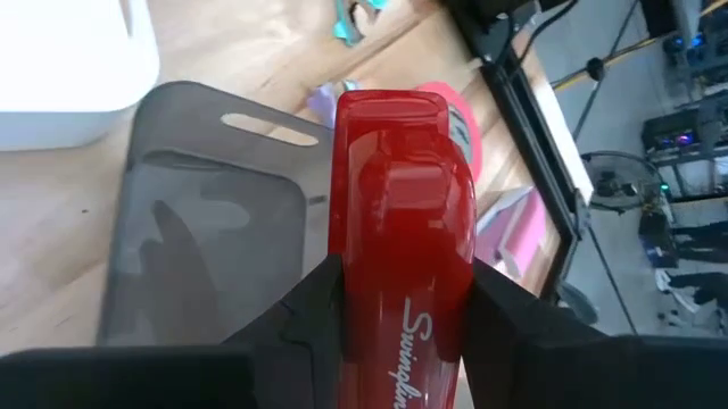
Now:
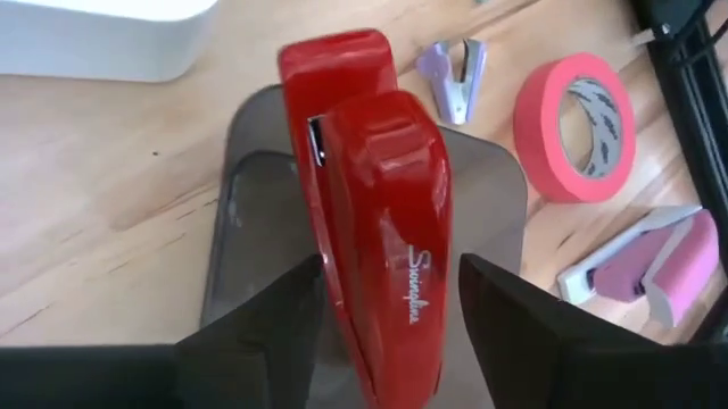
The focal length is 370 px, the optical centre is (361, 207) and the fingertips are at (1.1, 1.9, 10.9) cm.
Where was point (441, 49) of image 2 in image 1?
[326, 90]
